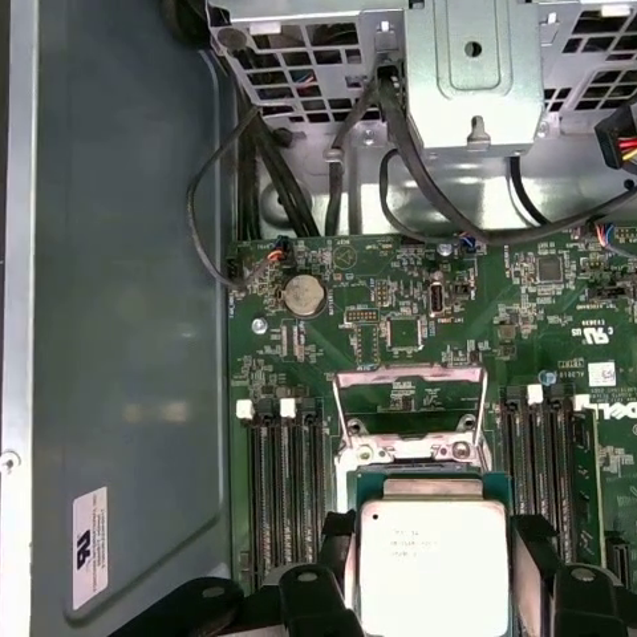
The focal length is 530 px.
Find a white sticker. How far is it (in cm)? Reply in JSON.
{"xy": [89, 547], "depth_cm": 14.9}
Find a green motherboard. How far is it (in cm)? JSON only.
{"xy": [567, 317], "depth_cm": 26.0}
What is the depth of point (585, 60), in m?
0.227
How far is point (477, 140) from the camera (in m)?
0.184
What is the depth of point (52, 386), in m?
0.133
